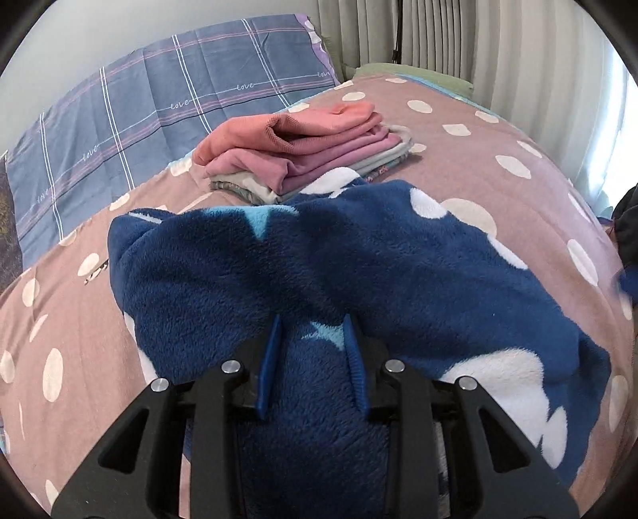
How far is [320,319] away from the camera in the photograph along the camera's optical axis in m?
0.110

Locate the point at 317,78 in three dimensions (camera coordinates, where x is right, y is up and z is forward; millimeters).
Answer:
(1, 769, 834)

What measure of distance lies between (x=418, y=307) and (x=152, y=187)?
65.3cm

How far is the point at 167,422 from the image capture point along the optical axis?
4.8cm

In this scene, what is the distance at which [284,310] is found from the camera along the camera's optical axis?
11.2 cm

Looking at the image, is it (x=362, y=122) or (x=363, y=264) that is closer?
(x=363, y=264)

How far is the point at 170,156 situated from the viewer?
62.0cm

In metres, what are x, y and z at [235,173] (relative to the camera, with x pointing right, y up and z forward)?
(-0.092, 0.099, 0.257)

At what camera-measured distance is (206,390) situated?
61 millimetres

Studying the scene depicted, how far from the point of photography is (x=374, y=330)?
0.341 ft

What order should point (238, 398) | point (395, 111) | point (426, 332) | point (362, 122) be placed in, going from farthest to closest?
point (395, 111) → point (362, 122) → point (426, 332) → point (238, 398)

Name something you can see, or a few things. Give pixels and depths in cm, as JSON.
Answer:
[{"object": "navy fleece garment", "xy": [359, 260], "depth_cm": 11.4}, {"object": "plaid pillow", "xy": [160, 108], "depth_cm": 58.1}, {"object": "pink dotted bedspread", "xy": [499, 132], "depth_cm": 39.1}]

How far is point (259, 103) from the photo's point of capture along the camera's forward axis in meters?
0.749

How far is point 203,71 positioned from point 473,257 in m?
0.989

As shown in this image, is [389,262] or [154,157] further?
[154,157]

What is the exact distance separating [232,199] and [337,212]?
0.712 feet

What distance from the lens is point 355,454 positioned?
6.3 cm

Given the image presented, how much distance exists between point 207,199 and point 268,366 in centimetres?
32.6
